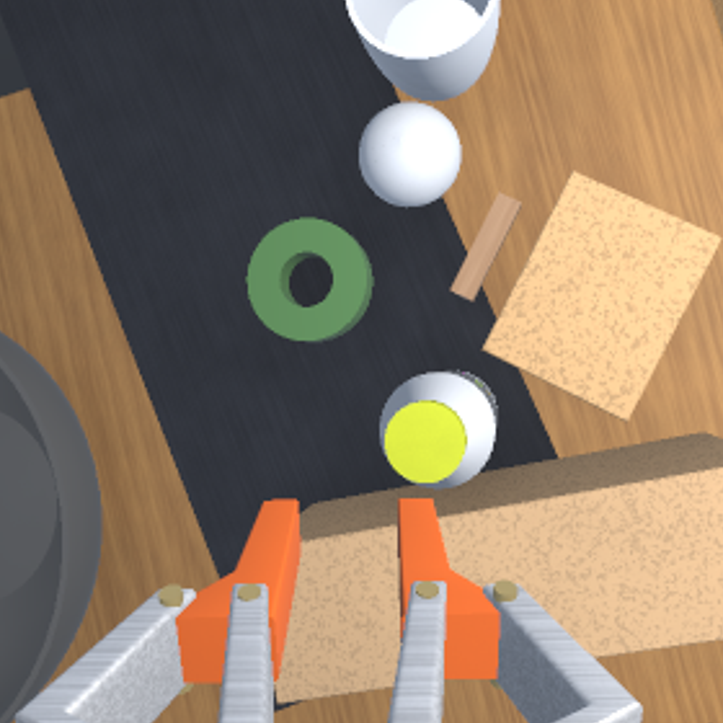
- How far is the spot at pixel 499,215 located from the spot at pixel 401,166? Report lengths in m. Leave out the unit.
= 0.07
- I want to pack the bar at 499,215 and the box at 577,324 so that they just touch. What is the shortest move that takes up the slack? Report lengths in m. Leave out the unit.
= 0.02
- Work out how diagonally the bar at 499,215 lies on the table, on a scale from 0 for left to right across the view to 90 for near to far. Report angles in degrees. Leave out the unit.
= 63
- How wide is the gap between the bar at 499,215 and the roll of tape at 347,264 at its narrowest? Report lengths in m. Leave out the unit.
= 0.05
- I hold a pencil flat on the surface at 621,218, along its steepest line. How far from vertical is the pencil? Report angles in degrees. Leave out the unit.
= 90
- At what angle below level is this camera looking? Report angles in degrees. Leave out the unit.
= 79
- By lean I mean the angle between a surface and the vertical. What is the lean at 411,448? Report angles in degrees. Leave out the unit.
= 90
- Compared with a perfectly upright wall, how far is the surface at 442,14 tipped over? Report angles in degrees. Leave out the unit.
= 90
